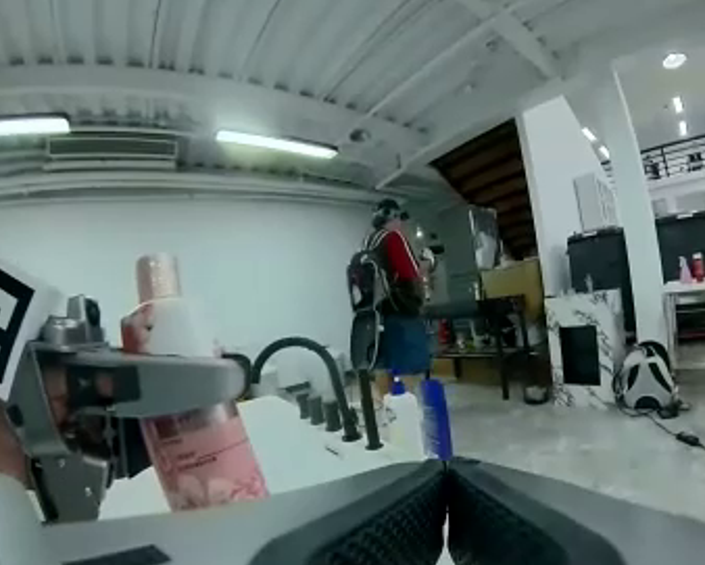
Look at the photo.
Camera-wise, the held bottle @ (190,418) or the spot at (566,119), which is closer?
held bottle @ (190,418)
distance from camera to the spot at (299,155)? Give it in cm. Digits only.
373.5
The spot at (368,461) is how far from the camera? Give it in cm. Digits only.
64.6
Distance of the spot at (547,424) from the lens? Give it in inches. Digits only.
63.8
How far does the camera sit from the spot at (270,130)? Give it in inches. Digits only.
122.2
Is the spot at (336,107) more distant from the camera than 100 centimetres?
yes
